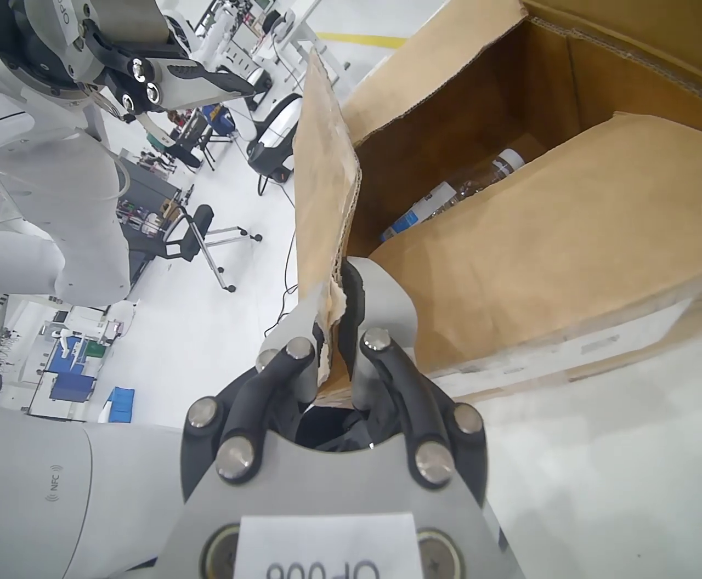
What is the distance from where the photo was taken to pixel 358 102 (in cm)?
24.7

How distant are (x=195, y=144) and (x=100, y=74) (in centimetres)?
517.3

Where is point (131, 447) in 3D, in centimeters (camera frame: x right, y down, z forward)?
(-26.9, 21.1, 32.0)

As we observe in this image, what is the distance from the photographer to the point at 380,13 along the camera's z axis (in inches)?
88.67

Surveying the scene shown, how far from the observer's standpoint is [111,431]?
1.072 ft

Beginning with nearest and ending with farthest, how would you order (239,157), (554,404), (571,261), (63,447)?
(571,261) → (554,404) → (63,447) → (239,157)

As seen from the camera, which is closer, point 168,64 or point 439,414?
point 439,414

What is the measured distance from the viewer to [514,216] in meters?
0.134

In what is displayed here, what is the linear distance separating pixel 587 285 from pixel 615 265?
1.2cm

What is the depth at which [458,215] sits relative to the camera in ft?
0.526

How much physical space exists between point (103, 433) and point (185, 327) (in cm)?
254.3

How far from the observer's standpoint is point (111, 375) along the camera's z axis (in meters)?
3.638

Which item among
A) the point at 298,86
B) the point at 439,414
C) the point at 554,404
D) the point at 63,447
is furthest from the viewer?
the point at 298,86

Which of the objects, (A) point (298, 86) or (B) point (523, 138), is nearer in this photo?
(B) point (523, 138)

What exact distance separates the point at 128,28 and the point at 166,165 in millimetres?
5727

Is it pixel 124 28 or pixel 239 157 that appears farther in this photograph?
pixel 239 157

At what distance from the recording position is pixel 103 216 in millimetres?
322

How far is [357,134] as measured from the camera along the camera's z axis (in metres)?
0.228

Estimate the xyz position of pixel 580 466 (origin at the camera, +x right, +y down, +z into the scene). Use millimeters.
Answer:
(173, 134, 173)

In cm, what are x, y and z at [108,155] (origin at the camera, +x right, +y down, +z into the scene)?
(-26.2, -14.2, 27.9)

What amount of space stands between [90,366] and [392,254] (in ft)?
19.542

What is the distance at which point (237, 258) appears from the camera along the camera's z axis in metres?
2.306

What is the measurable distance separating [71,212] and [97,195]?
3.5 centimetres
